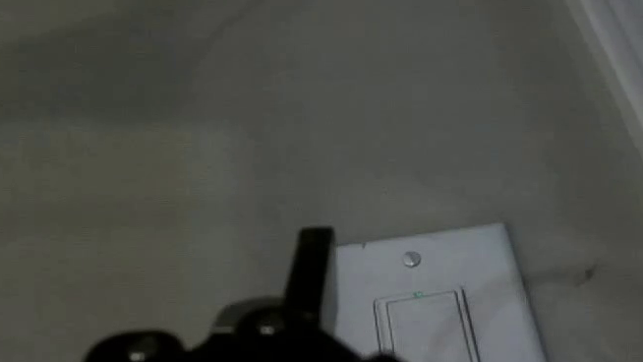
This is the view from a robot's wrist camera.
- Range to the rocker at x=438, y=333? Report lengths in cm.
= 25.0
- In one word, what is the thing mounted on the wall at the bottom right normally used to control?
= Lighting
- Give me the depth of the wall at x=13, y=275. Report lengths in cm.
= 29.7
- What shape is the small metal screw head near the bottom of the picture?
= Round, like a disc
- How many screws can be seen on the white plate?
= Just one
- How far is the spot at x=426, y=262 located from the rocker at x=438, y=333? Report lengths in cm.
= 3.2
